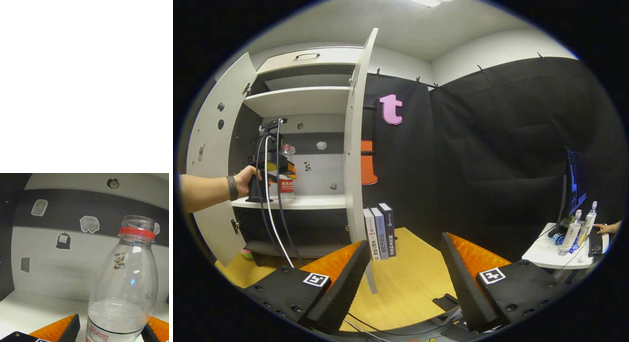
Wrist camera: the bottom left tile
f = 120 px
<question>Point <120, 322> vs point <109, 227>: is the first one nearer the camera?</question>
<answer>Yes.</answer>
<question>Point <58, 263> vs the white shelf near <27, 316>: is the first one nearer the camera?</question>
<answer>No.</answer>
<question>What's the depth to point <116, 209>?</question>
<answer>About 11.0 in.</answer>
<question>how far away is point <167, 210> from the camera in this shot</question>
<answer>About 10.6 in.</answer>
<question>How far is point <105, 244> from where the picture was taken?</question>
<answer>About 12.6 in.</answer>
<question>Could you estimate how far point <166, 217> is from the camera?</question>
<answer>About 10.6 in.</answer>
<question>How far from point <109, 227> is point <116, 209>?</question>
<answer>About 2.3 in.</answer>
